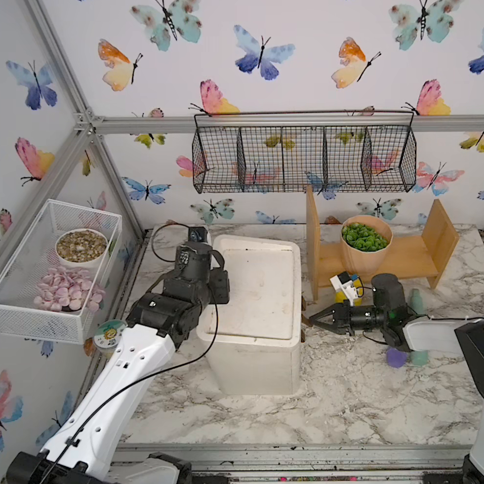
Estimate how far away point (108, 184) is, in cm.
107.1
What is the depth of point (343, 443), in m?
0.82
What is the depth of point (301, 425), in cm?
84.7
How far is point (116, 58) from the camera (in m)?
0.85
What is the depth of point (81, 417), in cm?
42.3
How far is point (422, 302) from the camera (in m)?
1.05
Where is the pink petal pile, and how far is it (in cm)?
(60, 288), 63.8 cm
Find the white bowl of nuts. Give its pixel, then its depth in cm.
(75, 247), 73.2 cm
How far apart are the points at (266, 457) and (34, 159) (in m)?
0.83
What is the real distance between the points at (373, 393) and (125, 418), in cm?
60.8
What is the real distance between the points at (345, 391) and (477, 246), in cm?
66.4
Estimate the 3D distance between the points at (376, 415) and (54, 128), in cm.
105.5
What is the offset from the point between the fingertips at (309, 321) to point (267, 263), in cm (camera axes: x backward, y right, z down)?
3.6, -9.7, -13.8
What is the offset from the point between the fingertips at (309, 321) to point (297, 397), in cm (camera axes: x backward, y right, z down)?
-1.4, -2.8, 18.6
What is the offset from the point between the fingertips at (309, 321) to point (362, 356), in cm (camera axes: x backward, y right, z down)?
-7.9, 14.0, 10.4
